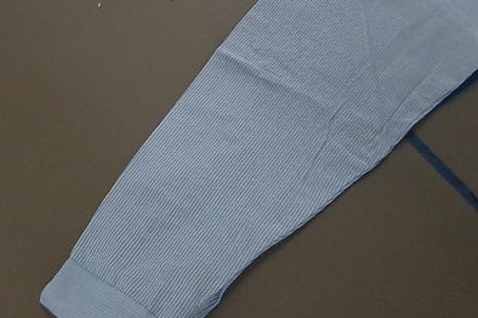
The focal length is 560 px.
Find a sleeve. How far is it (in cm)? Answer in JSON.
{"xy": [352, 46], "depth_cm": 45.8}
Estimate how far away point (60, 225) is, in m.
0.423
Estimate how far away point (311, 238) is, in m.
0.415
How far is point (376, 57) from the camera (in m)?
0.455
